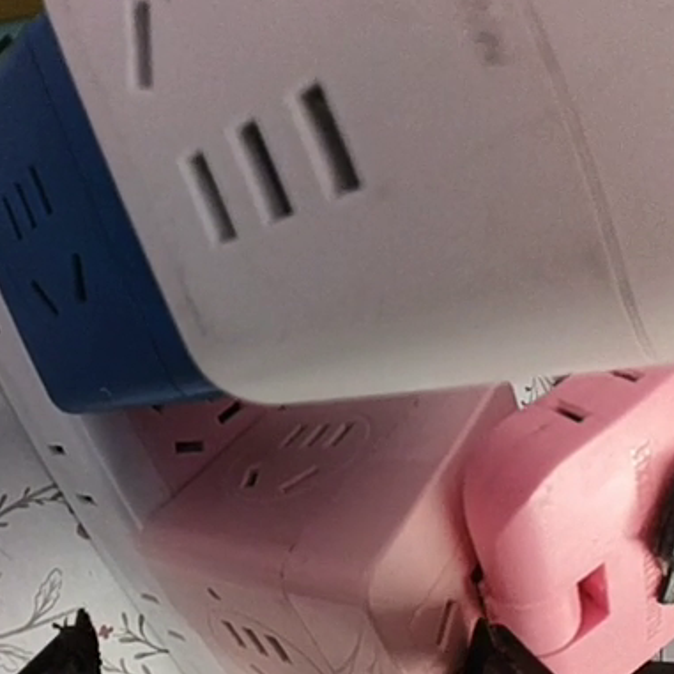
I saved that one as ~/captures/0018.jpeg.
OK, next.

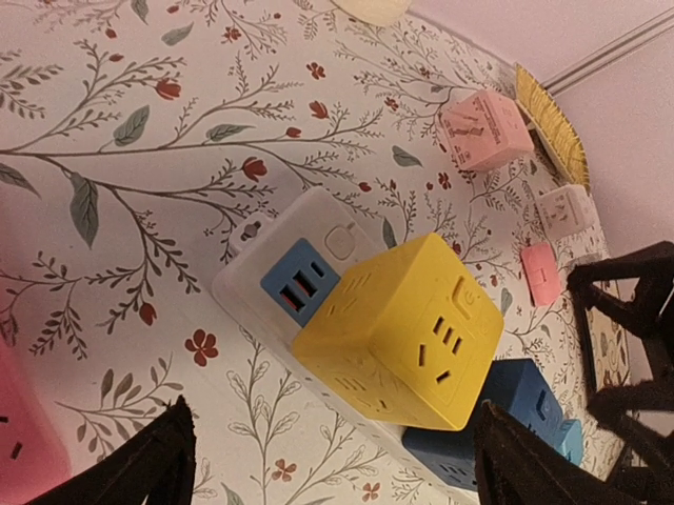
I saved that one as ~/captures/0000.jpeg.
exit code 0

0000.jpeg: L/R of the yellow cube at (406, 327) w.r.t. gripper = Right
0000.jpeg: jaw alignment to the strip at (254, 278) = Left by 3.6 cm; up by 0.8 cm
